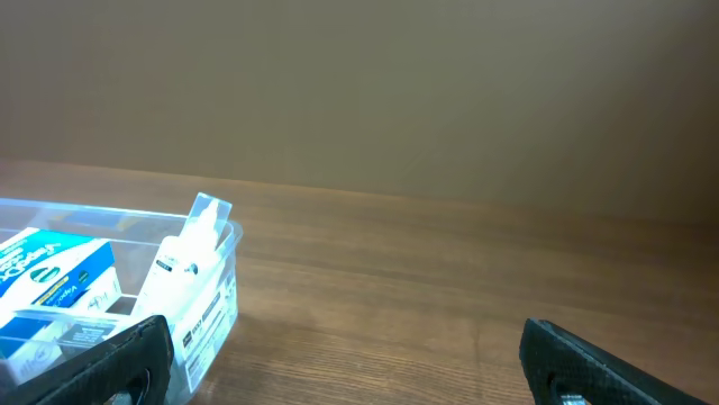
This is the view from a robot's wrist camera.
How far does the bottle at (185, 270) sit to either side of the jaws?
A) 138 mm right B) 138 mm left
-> B)
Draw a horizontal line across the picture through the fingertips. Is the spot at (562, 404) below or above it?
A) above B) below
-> B)
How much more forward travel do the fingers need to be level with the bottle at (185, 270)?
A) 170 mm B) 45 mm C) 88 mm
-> A)
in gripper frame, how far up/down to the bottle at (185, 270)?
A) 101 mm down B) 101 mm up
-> A)
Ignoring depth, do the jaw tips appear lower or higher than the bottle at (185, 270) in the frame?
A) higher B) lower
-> B)
